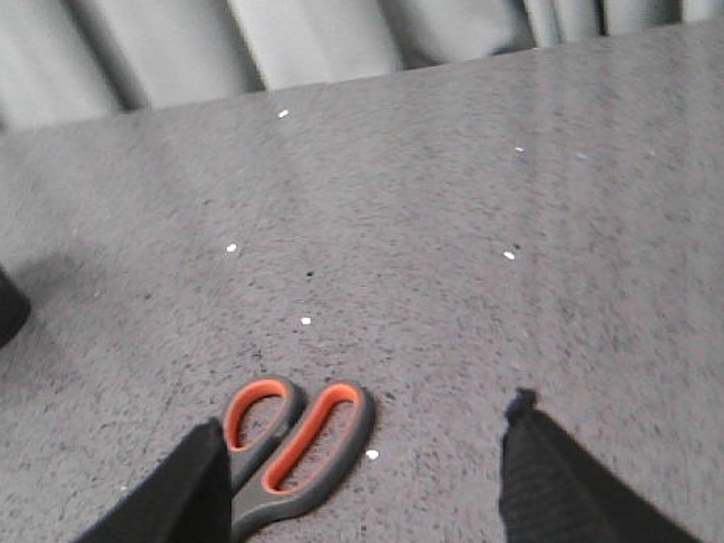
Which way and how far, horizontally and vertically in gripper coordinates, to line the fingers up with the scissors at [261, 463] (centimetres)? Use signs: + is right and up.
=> (-4.8, -13.6)
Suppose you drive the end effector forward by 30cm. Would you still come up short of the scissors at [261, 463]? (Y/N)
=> N
